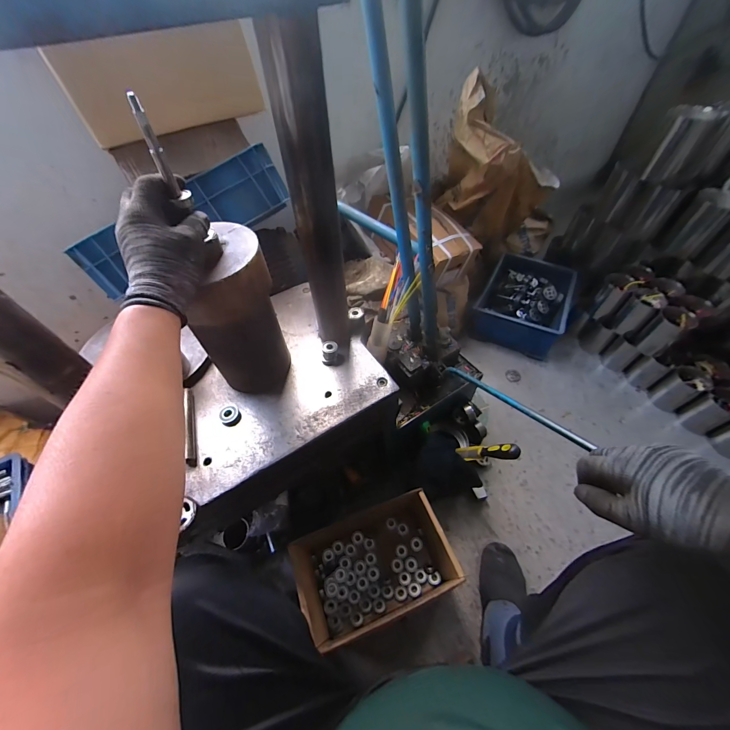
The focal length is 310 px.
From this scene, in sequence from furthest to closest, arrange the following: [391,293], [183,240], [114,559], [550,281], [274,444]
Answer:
1. [550,281]
2. [391,293]
3. [274,444]
4. [183,240]
5. [114,559]

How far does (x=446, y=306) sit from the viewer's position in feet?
3.500

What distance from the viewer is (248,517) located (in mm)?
721

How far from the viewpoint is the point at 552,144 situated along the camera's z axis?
1421mm

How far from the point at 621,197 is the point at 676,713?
4.097 ft

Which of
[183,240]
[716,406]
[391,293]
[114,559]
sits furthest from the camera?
[716,406]

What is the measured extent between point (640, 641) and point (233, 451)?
0.569 metres

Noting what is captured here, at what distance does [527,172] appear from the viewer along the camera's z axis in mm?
880

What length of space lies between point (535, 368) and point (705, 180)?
0.708 metres

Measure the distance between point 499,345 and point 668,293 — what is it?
0.491 m

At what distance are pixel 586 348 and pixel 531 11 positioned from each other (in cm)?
108.1

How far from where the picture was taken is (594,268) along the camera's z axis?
1130mm

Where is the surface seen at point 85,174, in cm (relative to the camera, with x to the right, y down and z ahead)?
(-60.6, -41.3, 67.4)

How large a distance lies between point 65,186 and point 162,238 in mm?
633

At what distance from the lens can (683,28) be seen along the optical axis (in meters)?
1.340

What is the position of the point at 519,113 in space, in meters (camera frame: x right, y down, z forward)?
(0.629, -1.024, 1.270)

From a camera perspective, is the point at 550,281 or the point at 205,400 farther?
the point at 550,281

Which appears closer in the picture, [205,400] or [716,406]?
[205,400]

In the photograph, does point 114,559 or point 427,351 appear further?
point 427,351

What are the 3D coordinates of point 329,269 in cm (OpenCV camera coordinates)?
(-5.6, -15.2, 49.7)

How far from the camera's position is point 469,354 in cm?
110.4

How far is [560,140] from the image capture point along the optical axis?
1415 mm

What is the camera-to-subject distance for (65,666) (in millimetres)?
148
